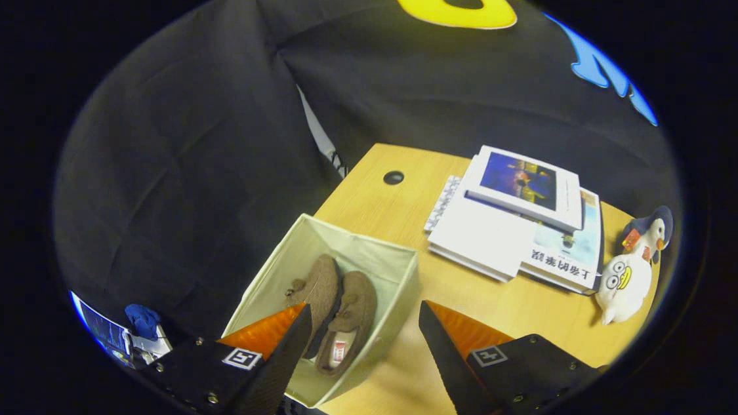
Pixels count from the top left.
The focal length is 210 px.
**Question:** distance from the surface at [250, 358] to the light wooden table seen at [531, 307] in meters? Round it.
**Answer:** 0.43 m

**Question:** distance from the surface at [376, 107] to the surface at [504, 264] in meters? Round it.
**Answer:** 0.64 m

**Question:** distance from the surface at [298, 206] to the surface at [242, 280] in meters? Round it.
**Answer:** 0.49 m

**Question:** distance from the surface at [224, 176] to the surface at [250, 187] in meters? Round it.
**Answer:** 0.13 m

**Question:** how much further is the surface at [376, 107] than the light wooden table seen at [531, 307] from the cam
Give it in meters. Round it.
**Answer:** 0.38 m

**Question:** Verify: the surface at [224, 176] has smaller depth from the camera than the surface at [242, 280].
**Answer:** yep

**Question:** Given the surface at [298, 206] and the surface at [250, 187], return the one closer to the camera.
**Answer:** the surface at [250, 187]

